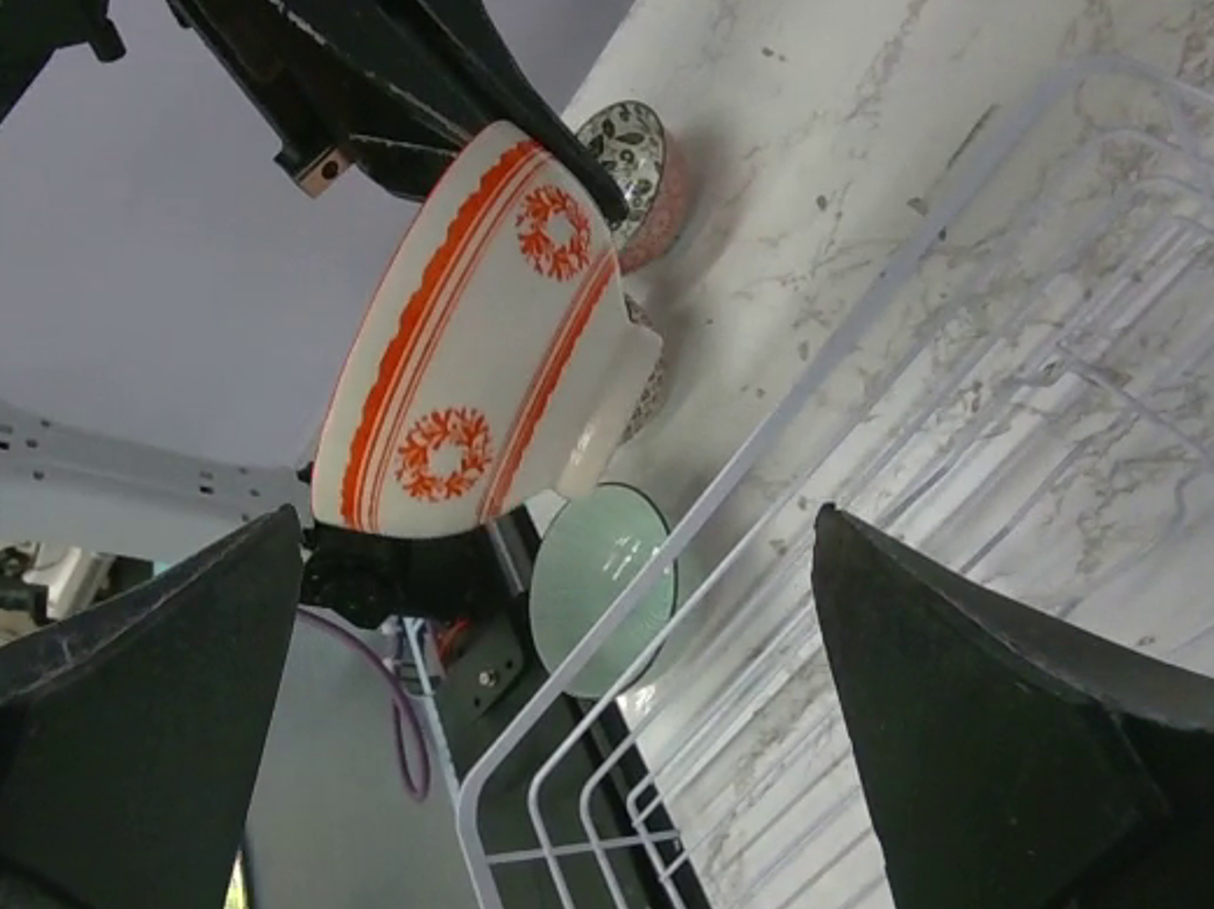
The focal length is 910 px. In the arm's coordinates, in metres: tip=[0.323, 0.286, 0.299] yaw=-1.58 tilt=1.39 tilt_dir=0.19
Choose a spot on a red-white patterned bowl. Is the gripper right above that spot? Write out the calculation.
Red-white patterned bowl: at (495, 374)
Going straight down, the gripper lands at: (1145, 689)
Offset right in the picture ≈ -0.030 m
Offset up in the picture ≈ 0.044 m
Picture right, in the arm's axes = (cos(yaw), sin(yaw)) = (cos(-1.58), sin(-1.58)) = (-0.009, -1.000)
Picture up, in the arm's axes = (-sin(yaw), cos(yaw)) = (1.000, -0.009)
Move = offset right × picture right + offset up × picture up = -0.030 × (-0.009, -1.000) + 0.044 × (1.000, -0.009) = (0.044, 0.030) m
New position = tip + move = (0.323, 0.286) + (0.044, 0.030) = (0.367, 0.316) m
Distance to move = √(0.044² + 0.030²) = 0.053 m
Lined up (within 0.02 m)? 0.053 ≥ 0.02, so no
